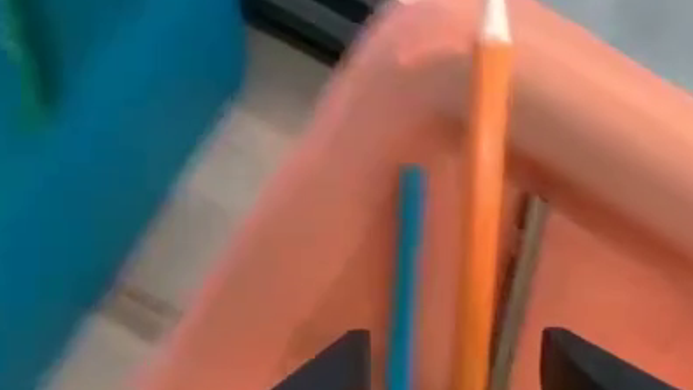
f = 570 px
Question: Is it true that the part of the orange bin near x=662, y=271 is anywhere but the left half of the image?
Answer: yes

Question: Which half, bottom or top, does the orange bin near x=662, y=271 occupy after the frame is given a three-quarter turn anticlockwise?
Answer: bottom

